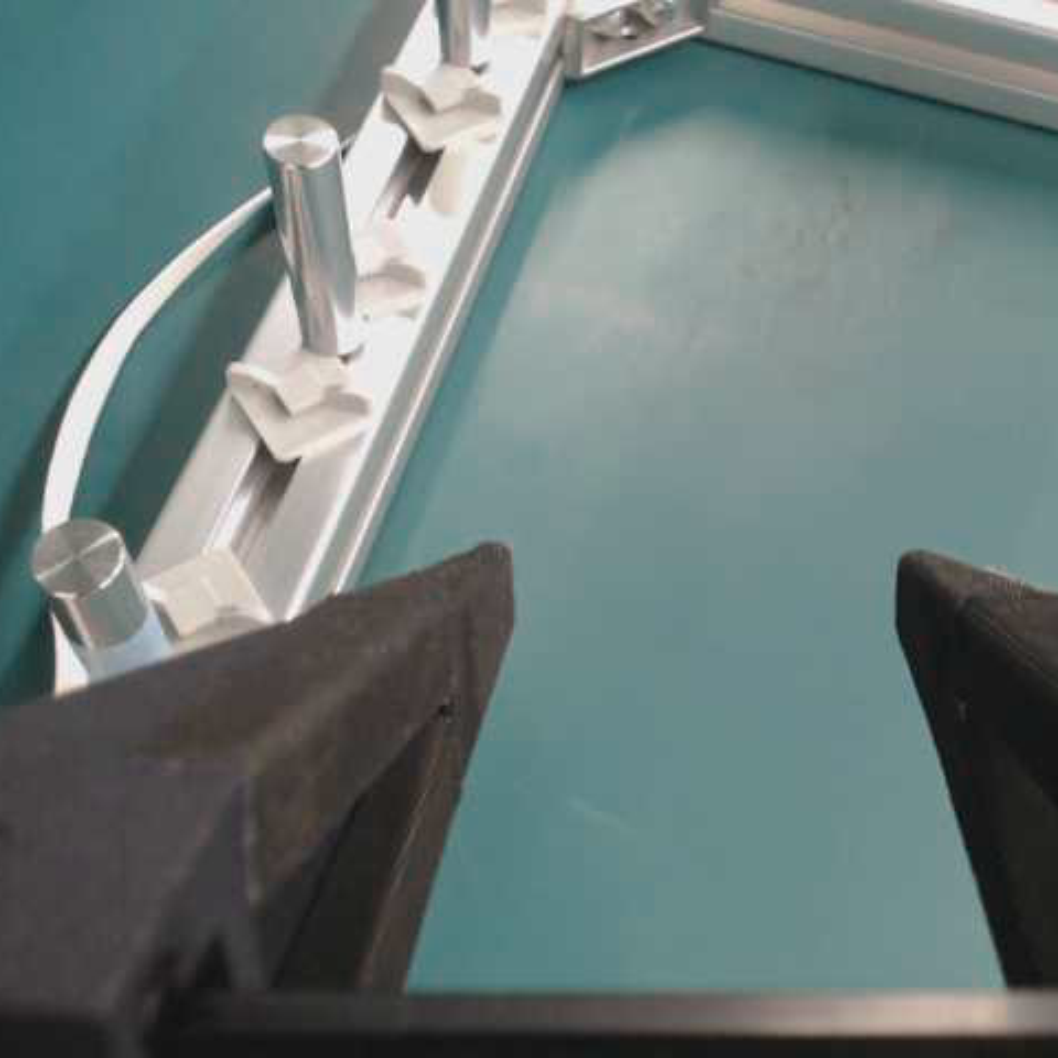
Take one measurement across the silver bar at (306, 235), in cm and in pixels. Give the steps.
Physical size ≈ 1.1 cm
Edge pixels: (281, 239), (349, 230)
Apparent size = √((349 - 281)² + (239 - 230)²) = 69 px
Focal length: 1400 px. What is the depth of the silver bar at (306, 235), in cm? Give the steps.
Depth = focal length × physical size / apparent size = 1400 × 1.1 / 69 = 22.3 cm
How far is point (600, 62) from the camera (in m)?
0.349
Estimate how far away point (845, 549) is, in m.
0.295
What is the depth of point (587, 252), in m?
0.328
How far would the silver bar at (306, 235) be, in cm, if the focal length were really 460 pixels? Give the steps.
Depth = focal length × physical size / apparent size = 460 × 1.1 / 69 = 7.3 cm
